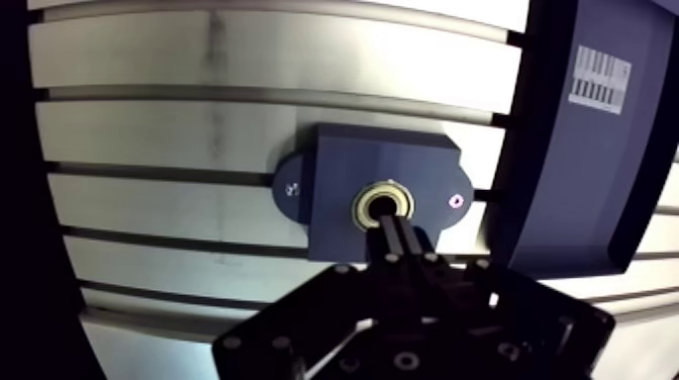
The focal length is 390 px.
distance from camera to the spot at pixel (605, 175) (millimeters)? A rough figure will do. Leave out the unit. Answer: 222
Please give distance of the spot at pixel (524, 23) from the spot at pixel (370, 163). Answer in millimeters. A rough figure will do. Leave out the unit. Answer: 121
The spot at pixel (507, 242) and the spot at pixel (524, 23): which is further from the camera? Answer: spot at pixel (507, 242)
The spot at pixel (370, 163) and the spot at pixel (88, 300): which of them is farther from the lens? Answer: spot at pixel (88, 300)
What's the z-distance of the spot at pixel (237, 129) from the camera (millimeters)? A rough figure will do. Leave out the unit. Answer: 207
How far does the camera sit from the spot at pixel (465, 28) (millimeters)? A rough figure will do. Leave out the unit. Answer: 190
how far is the spot at pixel (465, 28) from the spot at pixel (507, 242) in real life
Answer in millimeters. A rough figure will do. Leave out the unit. Answer: 131
